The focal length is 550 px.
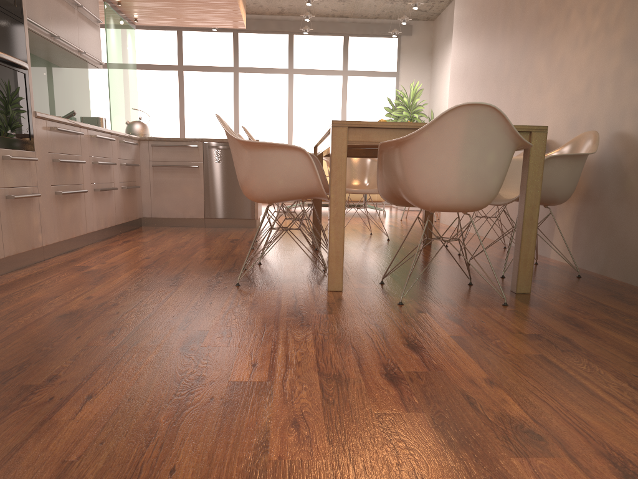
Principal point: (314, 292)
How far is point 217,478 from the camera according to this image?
1.04m

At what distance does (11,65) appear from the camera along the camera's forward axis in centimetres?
300

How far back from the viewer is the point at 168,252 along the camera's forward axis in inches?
153

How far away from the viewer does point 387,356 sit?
1759mm

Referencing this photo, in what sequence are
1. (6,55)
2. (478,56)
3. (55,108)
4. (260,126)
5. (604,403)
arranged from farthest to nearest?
(260,126) → (478,56) → (55,108) → (6,55) → (604,403)

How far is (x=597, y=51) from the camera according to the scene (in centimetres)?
345

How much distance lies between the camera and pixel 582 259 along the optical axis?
360 centimetres

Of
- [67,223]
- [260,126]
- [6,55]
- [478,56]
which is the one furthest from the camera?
[260,126]

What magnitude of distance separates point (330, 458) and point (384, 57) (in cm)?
1042

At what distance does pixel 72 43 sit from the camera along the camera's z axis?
464 centimetres

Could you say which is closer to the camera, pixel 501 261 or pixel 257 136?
pixel 501 261

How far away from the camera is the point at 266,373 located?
158 centimetres

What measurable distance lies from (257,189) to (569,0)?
274 centimetres

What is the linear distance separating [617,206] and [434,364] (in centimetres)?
219

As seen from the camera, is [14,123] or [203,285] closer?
[203,285]

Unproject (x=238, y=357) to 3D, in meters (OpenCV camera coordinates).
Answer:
(-0.24, 0.20, 1.72)

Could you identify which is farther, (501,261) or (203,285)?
(501,261)

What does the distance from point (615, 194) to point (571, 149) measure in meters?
0.41

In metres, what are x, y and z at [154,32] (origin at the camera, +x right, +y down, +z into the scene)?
(-2.93, -4.75, 10.05)

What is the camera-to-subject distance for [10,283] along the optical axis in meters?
2.75

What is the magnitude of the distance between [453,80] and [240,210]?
304 centimetres

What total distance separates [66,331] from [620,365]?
1856mm

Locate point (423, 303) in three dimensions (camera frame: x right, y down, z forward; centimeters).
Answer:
(49, 5, 251)
